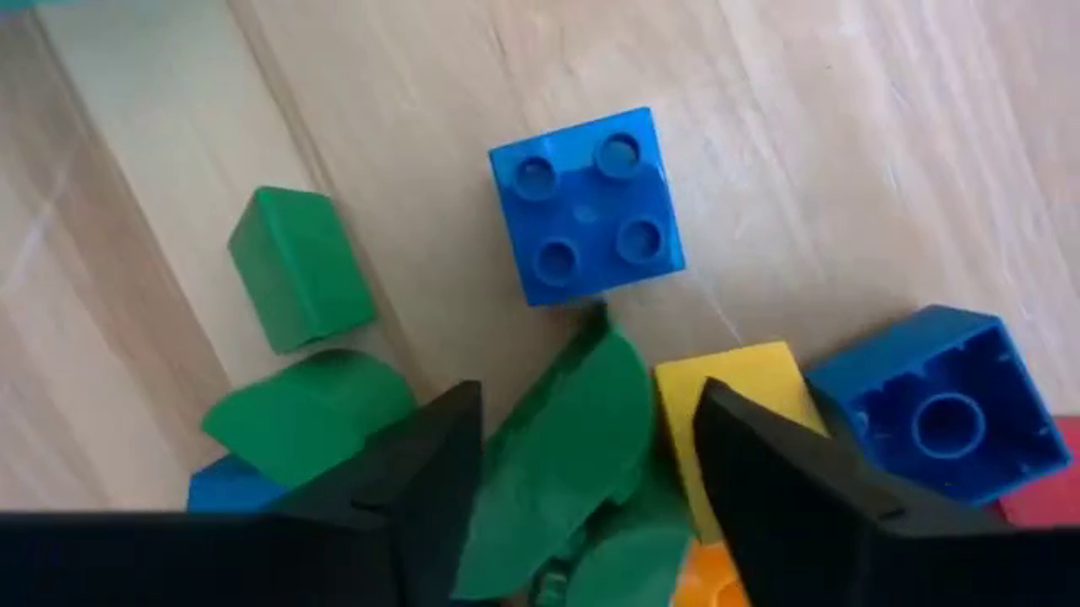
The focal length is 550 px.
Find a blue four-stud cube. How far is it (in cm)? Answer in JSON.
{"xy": [588, 206], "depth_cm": 9.4}
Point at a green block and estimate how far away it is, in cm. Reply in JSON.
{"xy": [566, 447], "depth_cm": 9.3}
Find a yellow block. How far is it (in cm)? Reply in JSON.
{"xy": [748, 371], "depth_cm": 10.8}
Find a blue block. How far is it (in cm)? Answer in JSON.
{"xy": [937, 405], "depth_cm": 10.2}
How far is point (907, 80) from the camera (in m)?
0.12
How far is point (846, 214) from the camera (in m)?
0.12
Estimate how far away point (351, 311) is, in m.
0.12
